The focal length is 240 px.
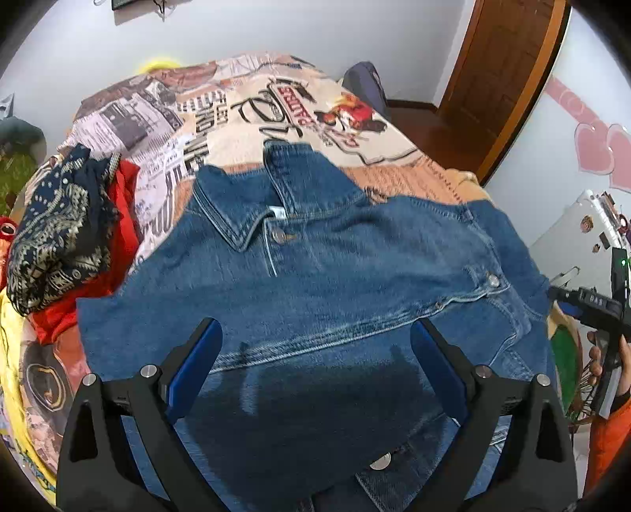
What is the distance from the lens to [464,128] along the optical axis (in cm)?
150.2

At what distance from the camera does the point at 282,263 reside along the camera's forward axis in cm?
21.0

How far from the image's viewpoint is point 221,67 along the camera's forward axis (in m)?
0.474

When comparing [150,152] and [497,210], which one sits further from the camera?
[150,152]

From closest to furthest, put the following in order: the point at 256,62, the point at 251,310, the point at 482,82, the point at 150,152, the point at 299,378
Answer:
the point at 299,378, the point at 251,310, the point at 150,152, the point at 256,62, the point at 482,82

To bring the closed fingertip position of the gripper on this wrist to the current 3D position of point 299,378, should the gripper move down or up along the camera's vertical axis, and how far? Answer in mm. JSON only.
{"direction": "down", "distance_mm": 45}

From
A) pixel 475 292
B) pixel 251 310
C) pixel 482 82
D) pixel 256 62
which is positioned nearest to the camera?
pixel 251 310

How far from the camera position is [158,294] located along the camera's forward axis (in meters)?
0.183

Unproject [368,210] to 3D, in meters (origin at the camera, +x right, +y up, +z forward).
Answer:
(0.053, 0.045, 0.241)

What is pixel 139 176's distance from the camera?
1.008 ft

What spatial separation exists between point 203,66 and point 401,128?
1414 millimetres

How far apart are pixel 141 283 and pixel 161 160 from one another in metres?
0.228

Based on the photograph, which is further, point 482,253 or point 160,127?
point 160,127

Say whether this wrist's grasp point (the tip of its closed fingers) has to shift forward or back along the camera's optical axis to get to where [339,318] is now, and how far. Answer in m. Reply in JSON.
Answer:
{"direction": "forward", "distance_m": 0.047}

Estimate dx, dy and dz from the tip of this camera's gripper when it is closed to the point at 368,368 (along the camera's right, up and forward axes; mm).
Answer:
(37, -44, 22)

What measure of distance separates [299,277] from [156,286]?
0.137 metres

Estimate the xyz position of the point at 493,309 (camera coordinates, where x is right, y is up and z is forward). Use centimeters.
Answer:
(18.8, -5.8, 20.1)

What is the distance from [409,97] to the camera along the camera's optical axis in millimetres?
1598

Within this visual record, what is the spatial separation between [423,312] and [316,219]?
134 mm

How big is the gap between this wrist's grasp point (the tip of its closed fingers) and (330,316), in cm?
4.9

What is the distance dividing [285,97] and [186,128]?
0.708ft

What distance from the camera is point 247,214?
0.696ft

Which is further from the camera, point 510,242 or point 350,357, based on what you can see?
point 510,242

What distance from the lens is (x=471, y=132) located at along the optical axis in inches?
57.24

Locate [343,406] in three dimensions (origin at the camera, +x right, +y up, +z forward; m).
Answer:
(0.017, -0.096, 0.131)

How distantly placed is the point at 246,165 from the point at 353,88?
4.335 feet

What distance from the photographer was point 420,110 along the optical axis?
5.662ft
